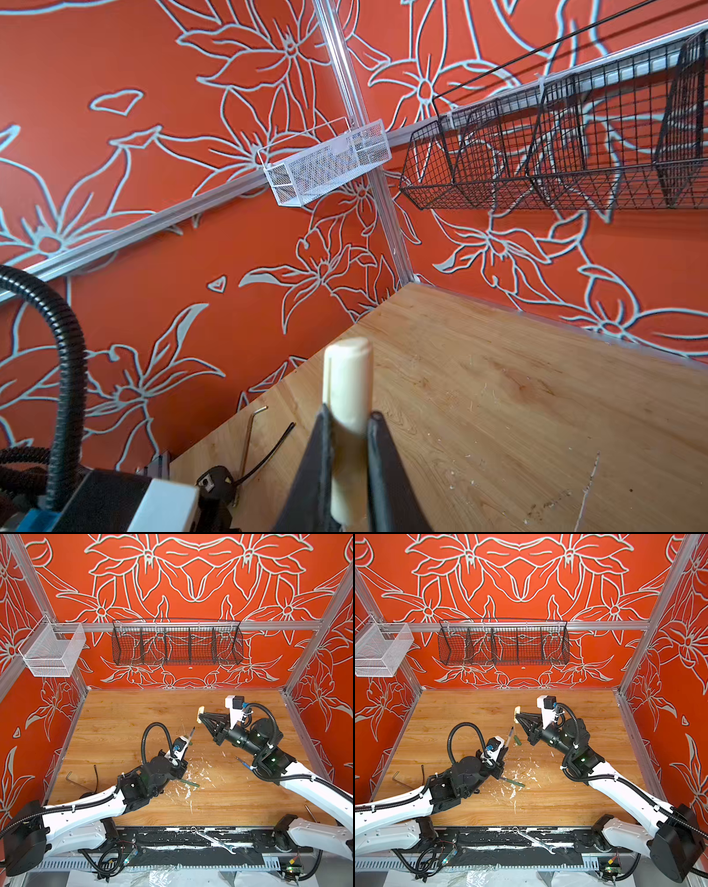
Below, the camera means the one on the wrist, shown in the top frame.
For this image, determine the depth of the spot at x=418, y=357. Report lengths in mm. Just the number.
625
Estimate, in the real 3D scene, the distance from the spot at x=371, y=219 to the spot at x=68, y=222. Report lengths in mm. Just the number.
657
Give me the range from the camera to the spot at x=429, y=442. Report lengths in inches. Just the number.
18
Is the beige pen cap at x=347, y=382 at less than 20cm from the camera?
yes
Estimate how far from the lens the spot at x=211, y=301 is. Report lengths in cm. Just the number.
66
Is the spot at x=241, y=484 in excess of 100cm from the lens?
no
